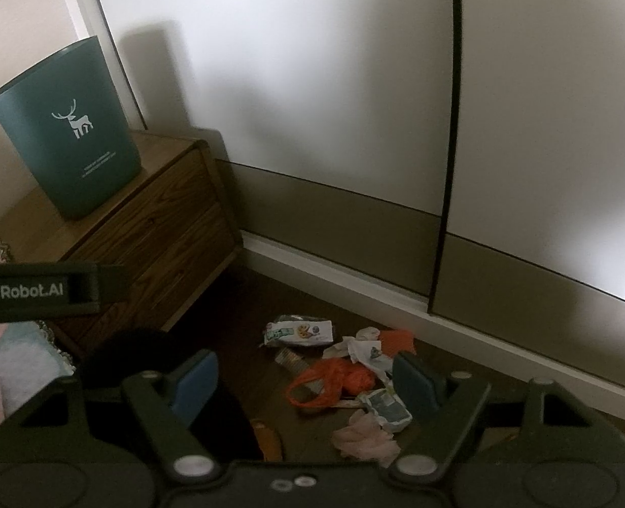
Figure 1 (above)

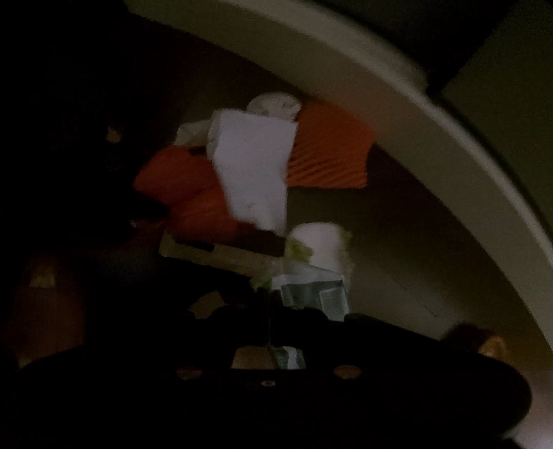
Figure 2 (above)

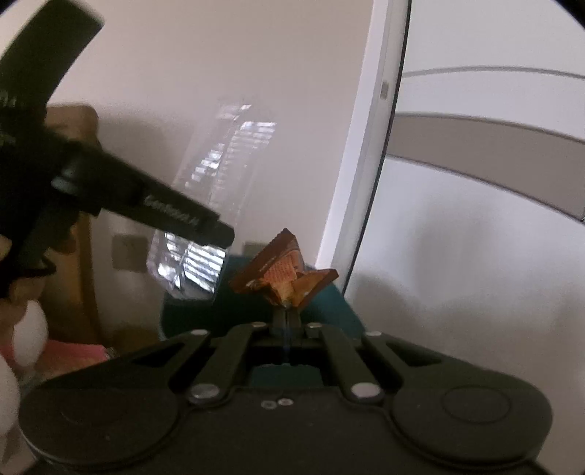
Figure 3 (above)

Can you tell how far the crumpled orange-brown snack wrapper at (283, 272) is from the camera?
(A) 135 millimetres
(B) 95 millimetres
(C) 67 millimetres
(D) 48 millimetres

A

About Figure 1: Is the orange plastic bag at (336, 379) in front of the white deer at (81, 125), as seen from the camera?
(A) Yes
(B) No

B

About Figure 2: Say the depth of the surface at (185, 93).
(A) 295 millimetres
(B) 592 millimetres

A

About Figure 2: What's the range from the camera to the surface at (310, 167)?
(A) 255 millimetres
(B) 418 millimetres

A

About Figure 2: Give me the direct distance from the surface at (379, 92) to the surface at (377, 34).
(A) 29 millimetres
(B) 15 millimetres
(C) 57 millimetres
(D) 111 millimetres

C

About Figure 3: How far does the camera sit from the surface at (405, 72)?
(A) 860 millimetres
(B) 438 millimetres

B

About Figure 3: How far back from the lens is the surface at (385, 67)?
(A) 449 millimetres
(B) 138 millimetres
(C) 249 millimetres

A

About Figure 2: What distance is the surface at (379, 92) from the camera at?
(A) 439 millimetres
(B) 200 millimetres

B

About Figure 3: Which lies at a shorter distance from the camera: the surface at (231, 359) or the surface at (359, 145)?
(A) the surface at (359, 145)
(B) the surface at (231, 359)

B

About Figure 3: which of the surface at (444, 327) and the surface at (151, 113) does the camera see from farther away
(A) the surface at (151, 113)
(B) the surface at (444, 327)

A

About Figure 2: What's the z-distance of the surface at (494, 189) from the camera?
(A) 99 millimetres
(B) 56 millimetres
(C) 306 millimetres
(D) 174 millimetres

D

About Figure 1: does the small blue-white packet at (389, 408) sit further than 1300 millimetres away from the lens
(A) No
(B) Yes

A

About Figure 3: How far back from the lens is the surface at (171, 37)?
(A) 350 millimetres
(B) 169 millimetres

A

